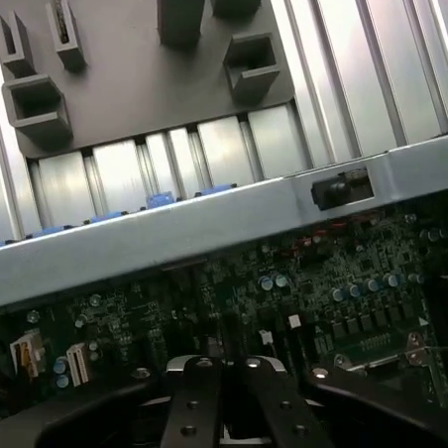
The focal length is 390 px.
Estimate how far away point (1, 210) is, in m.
0.281
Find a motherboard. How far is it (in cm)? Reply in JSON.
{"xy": [329, 293], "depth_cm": 27.2}
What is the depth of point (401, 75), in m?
0.312
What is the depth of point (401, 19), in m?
0.316
